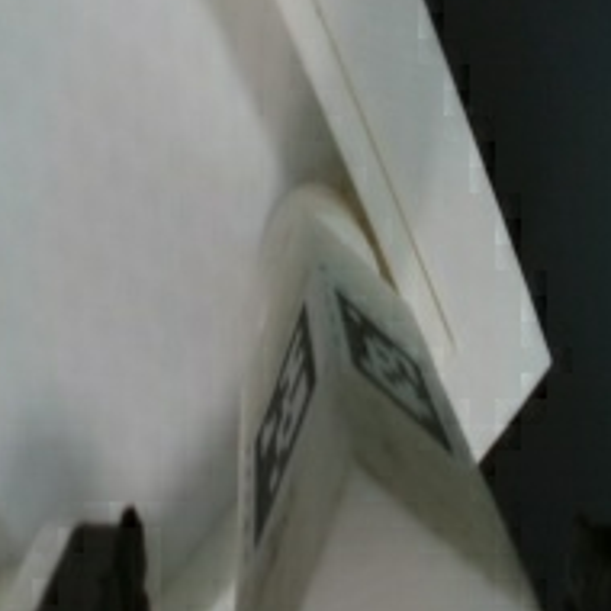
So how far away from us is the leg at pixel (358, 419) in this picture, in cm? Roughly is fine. Roughly 7 cm.
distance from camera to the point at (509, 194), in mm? Roughly 161 mm.
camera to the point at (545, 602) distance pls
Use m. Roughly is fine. Roughly 0.19 m.
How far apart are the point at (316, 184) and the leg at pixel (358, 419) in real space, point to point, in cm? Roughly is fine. Roughly 9 cm.
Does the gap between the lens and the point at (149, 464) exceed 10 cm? Yes.
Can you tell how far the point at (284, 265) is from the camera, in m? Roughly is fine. Roughly 0.12 m.
